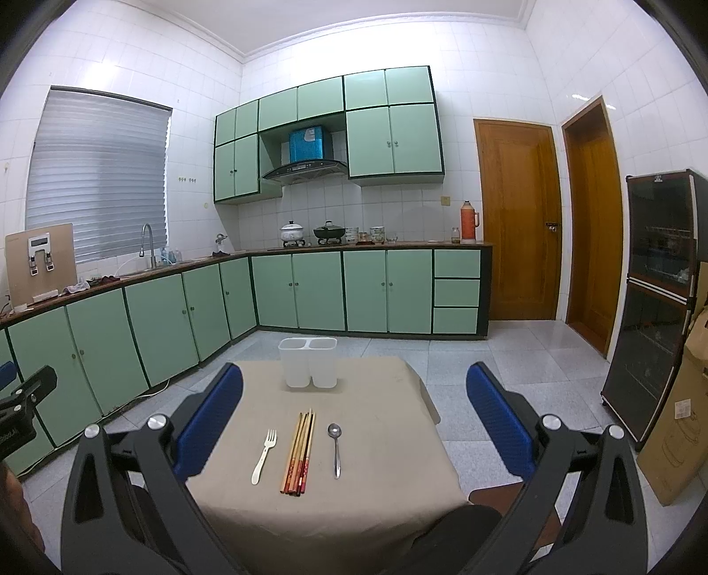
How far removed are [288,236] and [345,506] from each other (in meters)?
2.402

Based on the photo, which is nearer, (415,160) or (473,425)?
(473,425)

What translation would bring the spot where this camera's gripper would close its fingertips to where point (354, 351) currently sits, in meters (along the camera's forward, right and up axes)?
(1.936, -0.014, -0.437)

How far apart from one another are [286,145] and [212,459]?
2.976m

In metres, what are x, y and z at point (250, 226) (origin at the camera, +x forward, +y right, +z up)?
(2.965, -1.234, 0.744)

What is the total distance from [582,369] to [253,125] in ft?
11.515

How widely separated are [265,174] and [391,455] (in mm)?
2485

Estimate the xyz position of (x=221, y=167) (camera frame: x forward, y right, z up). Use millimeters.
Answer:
(2425, -1435, 1306)

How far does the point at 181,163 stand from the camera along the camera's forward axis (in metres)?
2.029

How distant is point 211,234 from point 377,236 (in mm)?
1758

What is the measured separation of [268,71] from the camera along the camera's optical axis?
7.999ft

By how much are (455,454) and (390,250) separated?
152.7cm

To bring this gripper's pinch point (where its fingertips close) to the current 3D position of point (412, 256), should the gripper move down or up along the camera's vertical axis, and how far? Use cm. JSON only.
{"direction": "up", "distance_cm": 29.1}

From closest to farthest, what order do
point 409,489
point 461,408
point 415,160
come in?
point 409,489
point 461,408
point 415,160

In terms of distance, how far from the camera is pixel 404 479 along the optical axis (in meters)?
0.379

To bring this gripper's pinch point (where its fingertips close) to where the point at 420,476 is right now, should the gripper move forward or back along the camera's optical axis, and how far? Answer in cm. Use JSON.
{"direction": "forward", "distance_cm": 25.2}

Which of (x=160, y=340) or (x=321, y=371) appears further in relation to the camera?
(x=160, y=340)

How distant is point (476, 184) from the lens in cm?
224.7

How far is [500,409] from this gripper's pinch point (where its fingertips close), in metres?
0.070

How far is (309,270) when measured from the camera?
2.299 m

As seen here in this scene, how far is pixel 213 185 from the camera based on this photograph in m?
2.509

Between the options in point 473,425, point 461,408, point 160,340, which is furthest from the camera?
point 160,340

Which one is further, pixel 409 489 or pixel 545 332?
pixel 545 332

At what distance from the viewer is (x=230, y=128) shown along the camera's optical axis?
229.4 cm

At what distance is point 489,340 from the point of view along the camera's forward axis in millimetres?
2021

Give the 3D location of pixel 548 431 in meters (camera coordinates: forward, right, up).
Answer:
(0.069, 0.069, -0.050)

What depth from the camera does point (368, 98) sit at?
1903 mm
